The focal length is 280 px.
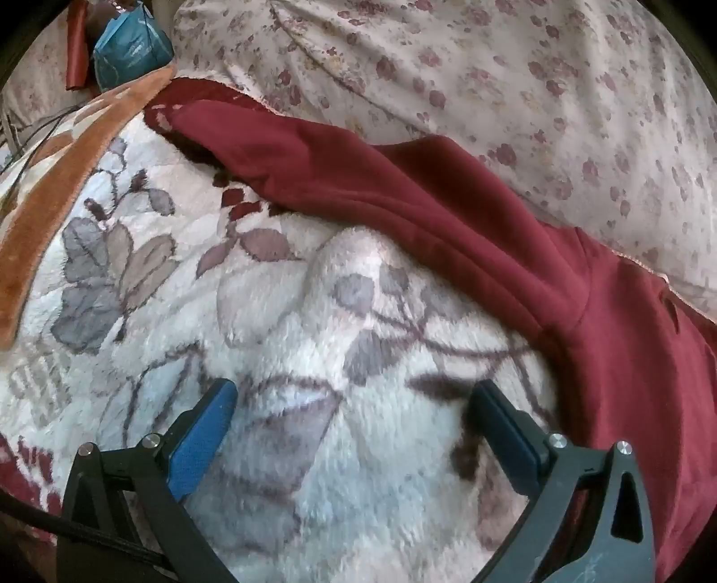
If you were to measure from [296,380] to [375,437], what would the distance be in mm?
38

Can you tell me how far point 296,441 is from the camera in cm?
8.9

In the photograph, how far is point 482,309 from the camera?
0.454ft

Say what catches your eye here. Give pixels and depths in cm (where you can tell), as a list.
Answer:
- orange band (58, 189)
- dark red garment (448, 197): 17.4 cm
- teal bag (130, 45)
- fluffy leaf-patterned blanket (278, 314): 13.3 cm

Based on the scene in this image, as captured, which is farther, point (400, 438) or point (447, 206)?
point (447, 206)

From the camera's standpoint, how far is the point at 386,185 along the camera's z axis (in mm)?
184

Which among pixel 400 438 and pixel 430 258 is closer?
pixel 400 438

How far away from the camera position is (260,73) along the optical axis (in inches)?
10.54

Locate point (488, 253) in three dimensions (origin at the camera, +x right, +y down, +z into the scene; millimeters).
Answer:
(72, -26, 135)

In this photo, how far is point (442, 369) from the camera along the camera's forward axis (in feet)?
0.380

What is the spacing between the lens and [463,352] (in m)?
0.122

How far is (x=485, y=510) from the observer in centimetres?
7.4

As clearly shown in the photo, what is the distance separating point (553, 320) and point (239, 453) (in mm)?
154

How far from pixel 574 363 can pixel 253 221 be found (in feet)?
0.764

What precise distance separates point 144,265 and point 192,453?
16.8 centimetres

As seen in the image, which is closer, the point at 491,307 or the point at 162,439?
the point at 162,439

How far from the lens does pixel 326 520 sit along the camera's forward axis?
2.93 inches

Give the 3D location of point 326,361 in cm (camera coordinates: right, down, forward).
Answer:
(-1.2, 2.5, 11.1)
